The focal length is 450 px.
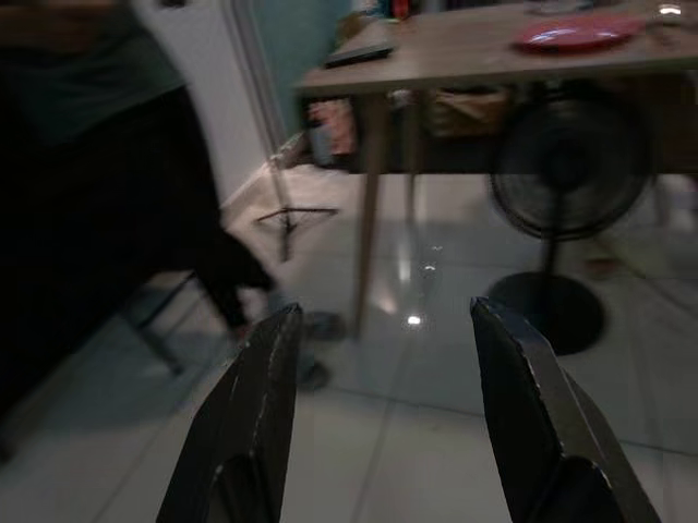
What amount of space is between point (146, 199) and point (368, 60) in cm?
53.5

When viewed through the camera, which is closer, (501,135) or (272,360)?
(272,360)

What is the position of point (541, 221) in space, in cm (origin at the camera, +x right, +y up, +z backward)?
(40.5, 8.0, -95.8)

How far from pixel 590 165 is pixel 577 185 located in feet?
0.152

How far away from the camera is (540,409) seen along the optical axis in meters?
0.073

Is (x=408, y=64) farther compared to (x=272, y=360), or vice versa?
(x=408, y=64)

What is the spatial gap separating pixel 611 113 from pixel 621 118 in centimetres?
2.0

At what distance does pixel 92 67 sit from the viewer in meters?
0.818

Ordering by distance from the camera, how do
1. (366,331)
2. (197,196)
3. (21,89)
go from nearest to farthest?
1. (21,89)
2. (197,196)
3. (366,331)

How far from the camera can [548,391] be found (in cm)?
7.5

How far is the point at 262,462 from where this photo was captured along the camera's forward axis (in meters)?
0.070

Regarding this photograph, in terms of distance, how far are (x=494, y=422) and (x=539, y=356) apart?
0.021 m

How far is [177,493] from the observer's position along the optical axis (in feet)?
0.206

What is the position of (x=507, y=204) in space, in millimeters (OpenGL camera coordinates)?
(337, 119, -973)

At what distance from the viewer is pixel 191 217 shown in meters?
0.980

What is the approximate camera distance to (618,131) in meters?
0.861

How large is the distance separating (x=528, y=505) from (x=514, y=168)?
957mm

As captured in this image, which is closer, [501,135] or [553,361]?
[553,361]

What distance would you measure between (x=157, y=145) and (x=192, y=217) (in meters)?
0.166

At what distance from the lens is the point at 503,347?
89mm

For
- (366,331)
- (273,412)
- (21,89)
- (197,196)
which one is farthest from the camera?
(366,331)

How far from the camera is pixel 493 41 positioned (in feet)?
2.799

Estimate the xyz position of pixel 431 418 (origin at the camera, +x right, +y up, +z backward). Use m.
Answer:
(0.173, -0.353, -0.984)
